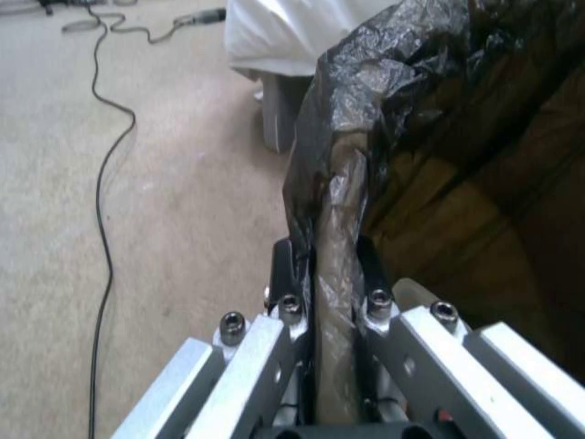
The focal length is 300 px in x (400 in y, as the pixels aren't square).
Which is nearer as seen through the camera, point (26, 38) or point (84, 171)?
point (84, 171)

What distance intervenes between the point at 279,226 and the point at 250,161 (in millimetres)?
193

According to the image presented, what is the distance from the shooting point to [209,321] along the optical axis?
483 mm

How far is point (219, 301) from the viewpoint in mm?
506

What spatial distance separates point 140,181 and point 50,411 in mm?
388

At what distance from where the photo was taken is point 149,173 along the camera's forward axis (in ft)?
2.298

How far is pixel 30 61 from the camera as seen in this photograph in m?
1.035

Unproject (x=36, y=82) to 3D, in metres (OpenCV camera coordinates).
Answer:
(-0.823, -0.340, 0.946)

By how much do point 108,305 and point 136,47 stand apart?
964 mm

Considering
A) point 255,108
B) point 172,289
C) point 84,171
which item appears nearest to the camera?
point 172,289

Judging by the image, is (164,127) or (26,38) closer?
(164,127)

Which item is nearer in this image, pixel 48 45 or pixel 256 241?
pixel 256 241

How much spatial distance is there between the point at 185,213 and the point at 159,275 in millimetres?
130

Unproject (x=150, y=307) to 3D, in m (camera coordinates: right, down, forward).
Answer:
(-0.236, 0.105, 0.491)

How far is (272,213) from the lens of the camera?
0.640 metres

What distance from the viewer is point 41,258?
0.538 m

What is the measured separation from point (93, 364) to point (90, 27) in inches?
50.67

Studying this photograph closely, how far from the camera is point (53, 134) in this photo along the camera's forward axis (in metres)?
0.777

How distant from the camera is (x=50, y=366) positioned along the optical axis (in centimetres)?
42.7

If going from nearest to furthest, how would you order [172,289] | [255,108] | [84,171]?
[172,289]
[84,171]
[255,108]

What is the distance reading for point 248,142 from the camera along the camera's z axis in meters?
0.796

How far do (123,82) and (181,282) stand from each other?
723 mm

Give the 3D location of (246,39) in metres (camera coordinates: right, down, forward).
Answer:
(-0.097, -0.289, 0.623)
